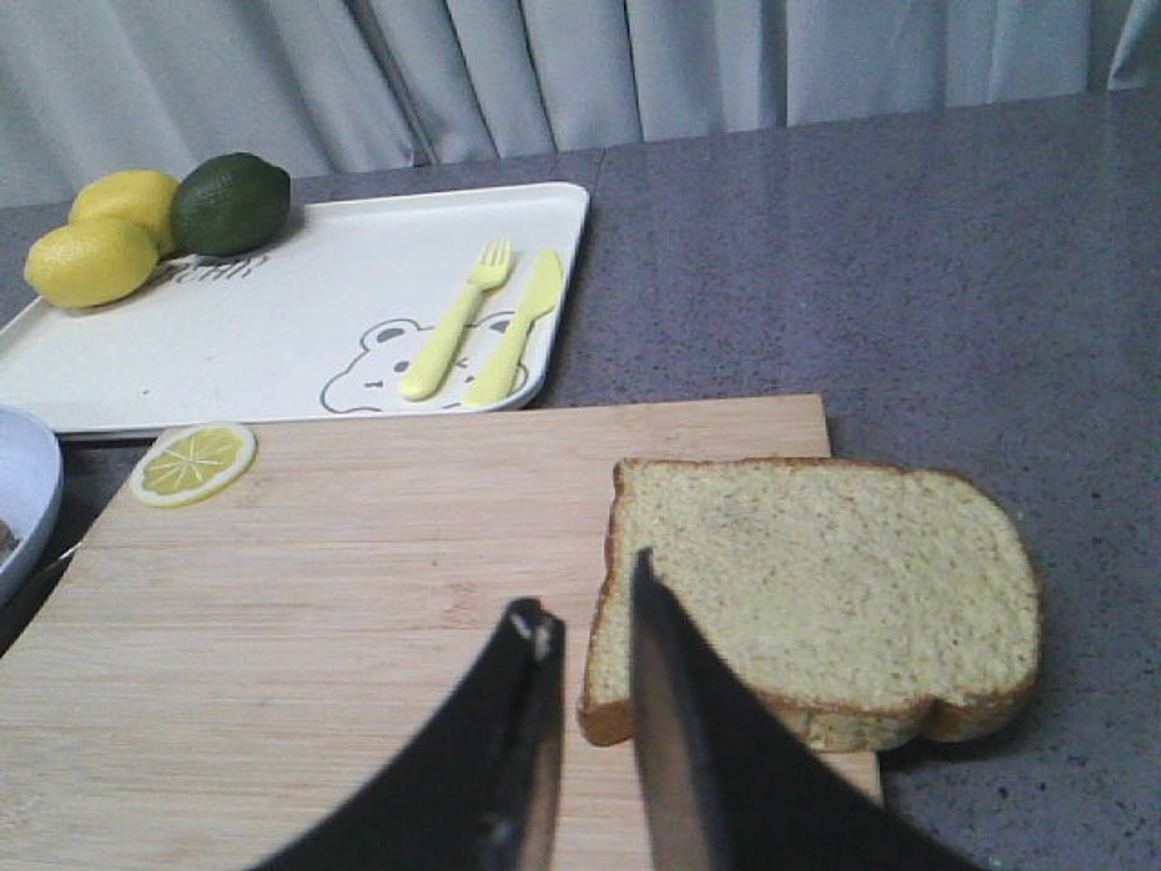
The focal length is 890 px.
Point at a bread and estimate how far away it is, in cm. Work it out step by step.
Position in the image: (864, 590)
Opposite edges: (600, 599), (1042, 610)
Size in the image = √((1042 − 600)² + (610 − 599)²) = 442 px
True size ≈ 14.1 cm
Depth = focal length × true size / size in the image = 890 × 14.1 / 442 = 28.4 cm
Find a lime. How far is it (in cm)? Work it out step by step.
Position in the image: (231, 204)
Opposite edges: (231, 155), (231, 254)
Size in the image = 254 − 155 = 99 px
True size ≈ 6.8 cm
Depth = focal length × true size / size in the image = 890 × 6.8 / 99 = 61.1 cm
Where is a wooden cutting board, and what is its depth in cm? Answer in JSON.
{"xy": [236, 652], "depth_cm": 34.1}
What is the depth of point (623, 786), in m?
0.275
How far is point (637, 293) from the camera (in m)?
0.534
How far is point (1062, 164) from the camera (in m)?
0.576
